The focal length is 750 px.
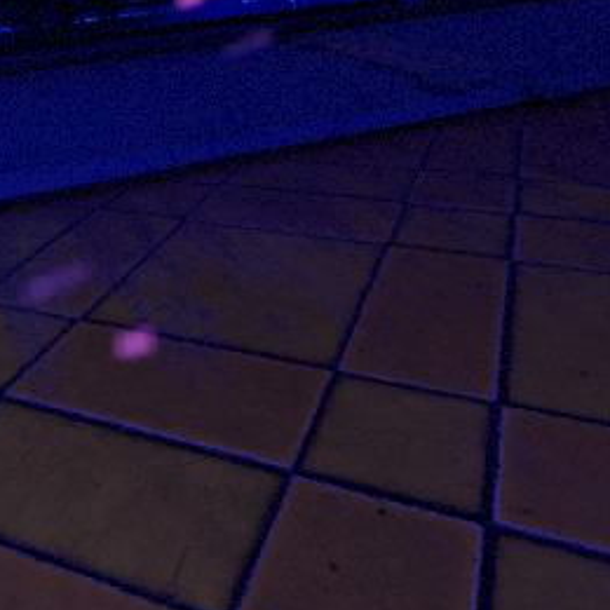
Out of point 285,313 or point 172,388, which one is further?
point 285,313

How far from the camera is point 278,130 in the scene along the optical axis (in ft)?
14.1

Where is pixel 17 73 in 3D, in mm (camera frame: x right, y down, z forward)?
(-2686, -2146, 6453)

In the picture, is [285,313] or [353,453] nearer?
[353,453]

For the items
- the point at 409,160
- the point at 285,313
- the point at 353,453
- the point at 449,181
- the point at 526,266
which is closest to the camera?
the point at 353,453

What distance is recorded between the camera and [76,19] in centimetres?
1845

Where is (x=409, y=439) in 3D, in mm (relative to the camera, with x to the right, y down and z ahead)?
(243, 317, 2110)

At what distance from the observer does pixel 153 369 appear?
2.33 meters

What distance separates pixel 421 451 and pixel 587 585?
446mm

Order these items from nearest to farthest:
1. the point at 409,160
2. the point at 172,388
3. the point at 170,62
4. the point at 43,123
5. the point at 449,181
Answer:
the point at 172,388 < the point at 449,181 < the point at 409,160 < the point at 43,123 < the point at 170,62

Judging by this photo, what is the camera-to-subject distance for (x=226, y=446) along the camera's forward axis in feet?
6.73

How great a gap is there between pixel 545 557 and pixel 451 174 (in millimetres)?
2261

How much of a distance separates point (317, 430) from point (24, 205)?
204 centimetres

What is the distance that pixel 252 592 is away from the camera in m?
1.69

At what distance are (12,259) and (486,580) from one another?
2.06 metres

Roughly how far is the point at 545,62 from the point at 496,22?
1982 mm

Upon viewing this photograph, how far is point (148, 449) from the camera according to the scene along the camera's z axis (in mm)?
2030

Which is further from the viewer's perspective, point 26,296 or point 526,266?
point 526,266

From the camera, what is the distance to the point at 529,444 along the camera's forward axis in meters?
2.12

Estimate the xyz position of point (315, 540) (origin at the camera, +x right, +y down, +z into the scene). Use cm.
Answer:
(0, 49, 181)

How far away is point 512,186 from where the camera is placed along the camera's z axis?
11.9 feet

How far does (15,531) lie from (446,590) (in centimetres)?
93

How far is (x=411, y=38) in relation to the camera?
7.35 metres
